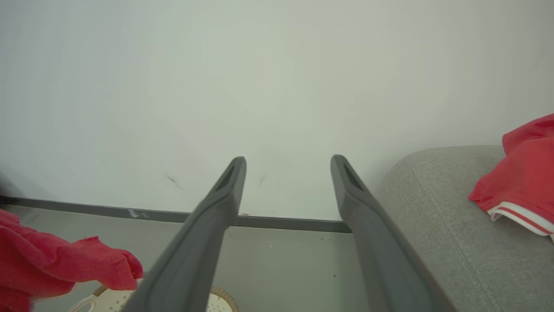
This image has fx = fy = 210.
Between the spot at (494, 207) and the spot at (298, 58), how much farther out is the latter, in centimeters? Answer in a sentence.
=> Subtracting the depth of the spot at (494, 207) from that of the spot at (298, 58) gives 16.3 cm.
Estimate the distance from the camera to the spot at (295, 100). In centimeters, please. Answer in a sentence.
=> The picture puts the spot at (295, 100) at a depth of 40.4 cm.
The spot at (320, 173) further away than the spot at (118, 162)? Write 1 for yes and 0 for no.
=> 0
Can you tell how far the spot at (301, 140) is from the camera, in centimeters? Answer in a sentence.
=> The camera is separated from the spot at (301, 140) by 45.1 cm.
